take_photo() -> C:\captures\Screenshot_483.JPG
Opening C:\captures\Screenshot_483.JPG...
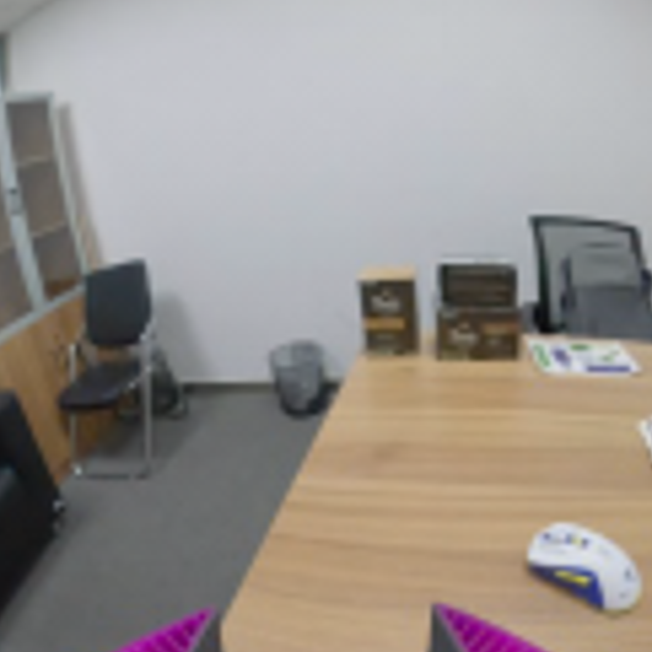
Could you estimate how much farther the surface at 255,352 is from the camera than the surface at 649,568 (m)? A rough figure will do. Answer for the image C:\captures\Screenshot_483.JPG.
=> 2.0
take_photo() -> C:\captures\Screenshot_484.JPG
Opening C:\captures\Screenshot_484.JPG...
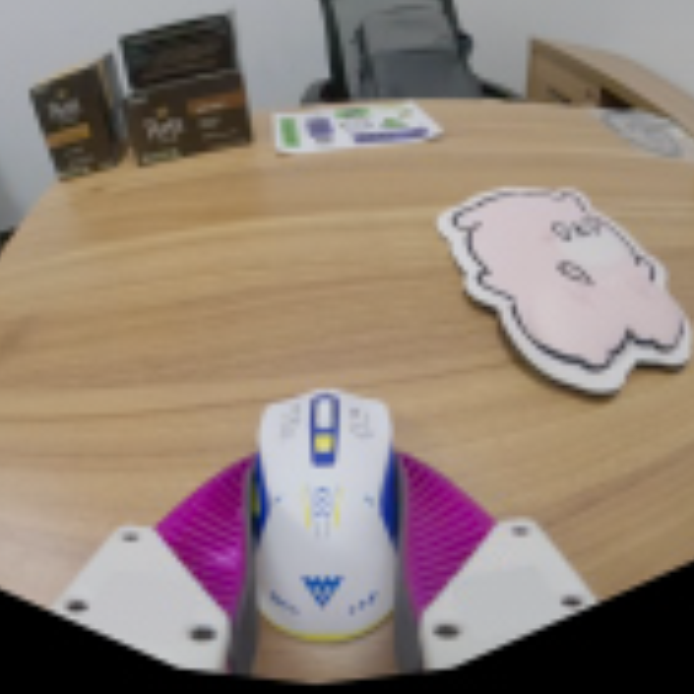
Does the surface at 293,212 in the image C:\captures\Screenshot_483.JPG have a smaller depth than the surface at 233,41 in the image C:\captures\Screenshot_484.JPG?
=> no
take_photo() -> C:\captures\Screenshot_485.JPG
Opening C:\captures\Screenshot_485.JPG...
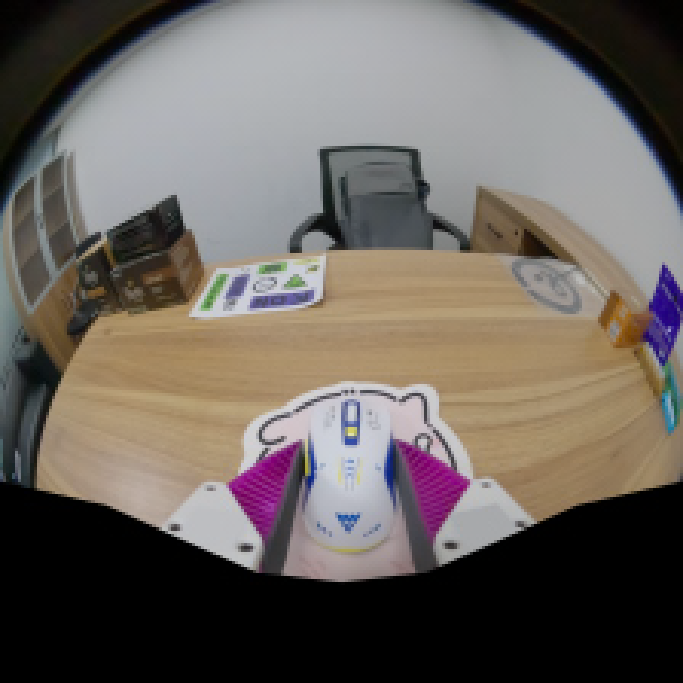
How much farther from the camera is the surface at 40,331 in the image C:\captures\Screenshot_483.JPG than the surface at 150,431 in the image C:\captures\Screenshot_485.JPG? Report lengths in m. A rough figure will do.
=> 1.6
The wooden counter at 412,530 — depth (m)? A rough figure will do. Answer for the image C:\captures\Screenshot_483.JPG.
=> 0.4
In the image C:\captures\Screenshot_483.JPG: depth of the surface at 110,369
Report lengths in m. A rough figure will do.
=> 2.1
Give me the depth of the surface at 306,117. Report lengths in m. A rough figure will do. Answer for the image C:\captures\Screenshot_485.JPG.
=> 1.0
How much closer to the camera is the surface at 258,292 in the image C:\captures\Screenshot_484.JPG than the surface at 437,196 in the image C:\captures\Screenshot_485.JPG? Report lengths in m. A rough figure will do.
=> 1.0
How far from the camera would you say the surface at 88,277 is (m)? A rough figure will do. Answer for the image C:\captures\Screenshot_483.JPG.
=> 2.1
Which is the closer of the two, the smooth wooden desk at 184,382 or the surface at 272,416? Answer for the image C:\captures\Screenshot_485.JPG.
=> surface at 272,416
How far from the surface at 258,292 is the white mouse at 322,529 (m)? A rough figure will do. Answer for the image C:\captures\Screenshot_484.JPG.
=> 0.2
